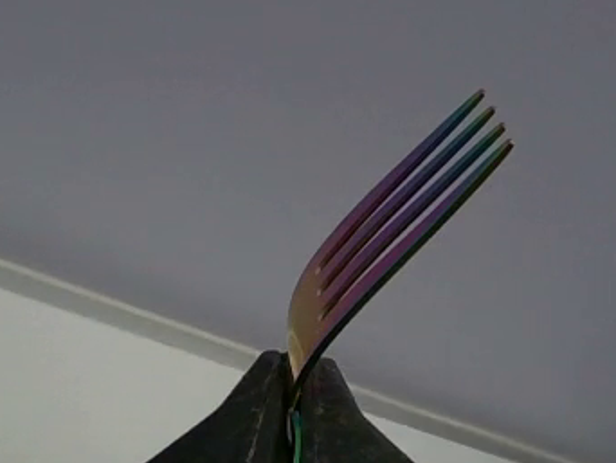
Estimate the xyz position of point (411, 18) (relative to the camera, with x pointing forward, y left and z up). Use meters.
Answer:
(0.481, -0.069, 0.141)

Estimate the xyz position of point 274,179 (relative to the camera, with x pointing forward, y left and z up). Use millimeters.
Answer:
(577, 27, 41)

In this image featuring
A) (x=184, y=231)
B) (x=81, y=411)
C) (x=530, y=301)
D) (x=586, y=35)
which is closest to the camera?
(x=586, y=35)

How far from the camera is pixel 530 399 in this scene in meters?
0.816

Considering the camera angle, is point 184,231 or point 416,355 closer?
point 184,231

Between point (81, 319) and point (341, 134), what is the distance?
28.0 cm

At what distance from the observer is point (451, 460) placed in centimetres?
78.1

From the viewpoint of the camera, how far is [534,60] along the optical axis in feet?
1.656

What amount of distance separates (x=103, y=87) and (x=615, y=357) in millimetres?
594

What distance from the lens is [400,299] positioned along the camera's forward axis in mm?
686

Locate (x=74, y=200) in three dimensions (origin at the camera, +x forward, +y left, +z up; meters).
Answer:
(0.588, 0.192, 0.024)

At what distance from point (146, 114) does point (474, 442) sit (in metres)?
0.556

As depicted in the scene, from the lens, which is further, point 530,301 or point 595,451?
point 595,451

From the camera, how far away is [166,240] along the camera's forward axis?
0.622 meters

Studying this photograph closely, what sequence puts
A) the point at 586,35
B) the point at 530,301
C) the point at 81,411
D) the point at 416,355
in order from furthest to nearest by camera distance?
the point at 416,355 → the point at 530,301 → the point at 81,411 → the point at 586,35

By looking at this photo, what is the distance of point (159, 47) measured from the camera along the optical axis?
0.494 m

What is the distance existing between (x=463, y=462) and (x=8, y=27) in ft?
2.074

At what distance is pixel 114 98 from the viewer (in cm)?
52.1

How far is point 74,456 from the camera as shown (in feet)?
1.720

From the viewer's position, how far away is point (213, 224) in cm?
61.1

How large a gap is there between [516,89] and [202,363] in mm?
369

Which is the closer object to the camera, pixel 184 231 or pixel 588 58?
pixel 588 58

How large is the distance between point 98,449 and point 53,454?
3.6cm
